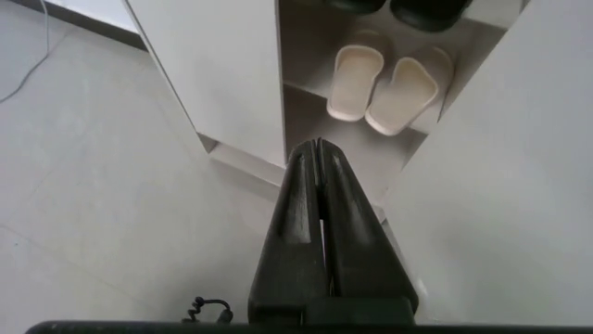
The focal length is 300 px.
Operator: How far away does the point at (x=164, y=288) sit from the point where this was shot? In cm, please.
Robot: 84.1cm
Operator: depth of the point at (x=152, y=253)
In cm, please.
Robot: 88.6cm
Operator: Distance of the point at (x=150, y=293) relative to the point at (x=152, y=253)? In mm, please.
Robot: 111mm
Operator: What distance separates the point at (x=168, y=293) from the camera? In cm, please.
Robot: 83.4cm
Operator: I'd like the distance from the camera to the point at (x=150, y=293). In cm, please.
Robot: 83.5cm
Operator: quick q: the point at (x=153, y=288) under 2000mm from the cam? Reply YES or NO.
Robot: YES
